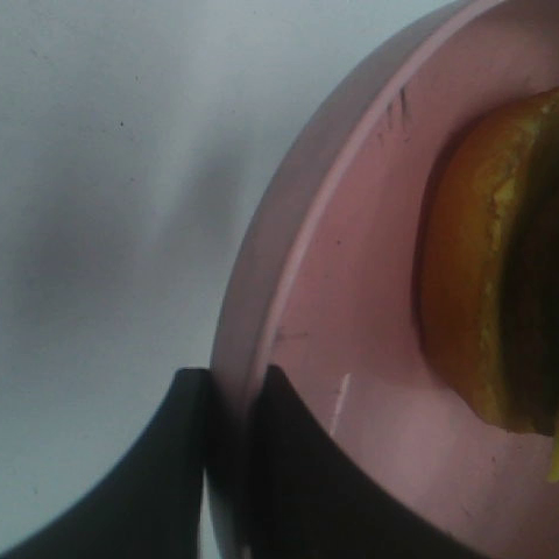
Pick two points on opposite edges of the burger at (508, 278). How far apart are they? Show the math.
Actual size ≈ 8.7 cm
Edges: (508, 103), (508, 430)
Size in the image = 430 − 103 = 327 px
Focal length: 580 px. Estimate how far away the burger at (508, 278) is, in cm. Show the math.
Distance from the camera = focal length × actual size ÷ size in the image = 580 × 8.7 ÷ 327 = 15.4 cm
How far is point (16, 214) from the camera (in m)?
0.227
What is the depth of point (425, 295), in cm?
16.3
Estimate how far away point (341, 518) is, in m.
0.067
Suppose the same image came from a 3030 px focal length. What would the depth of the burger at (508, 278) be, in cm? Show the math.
Distance from the camera = focal length × actual size ÷ size in the image = 3030 × 8.7 ÷ 327 = 80.6 cm
